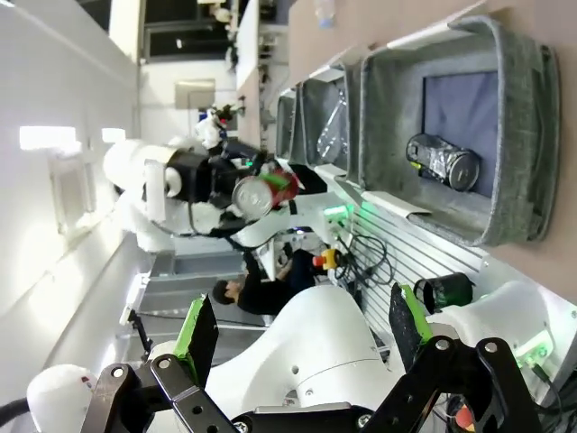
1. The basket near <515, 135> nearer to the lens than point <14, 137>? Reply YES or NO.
YES
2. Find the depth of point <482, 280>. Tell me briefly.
The depth is 0.56 metres.
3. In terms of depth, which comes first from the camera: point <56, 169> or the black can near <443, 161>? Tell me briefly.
Should be the black can near <443, 161>.
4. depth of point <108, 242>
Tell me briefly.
Around 3.96 metres.
